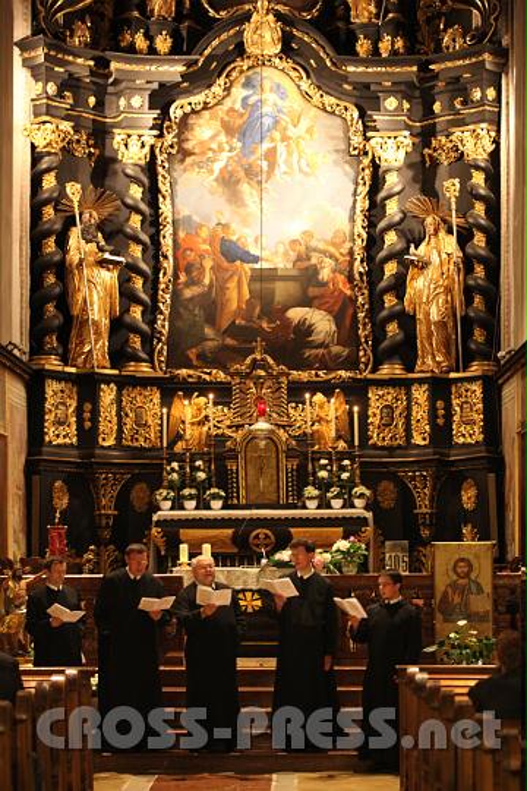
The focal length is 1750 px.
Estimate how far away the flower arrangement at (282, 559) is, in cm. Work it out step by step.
Edge pixels: (268, 561), (291, 561)
Actual size ~ 23.5 cm
Size in pixels = 291 - 268 = 23 px
Distance from the camera = focal length * actual size / size in pixels = 1750 * 23.5 / 23 = 1788.0 cm
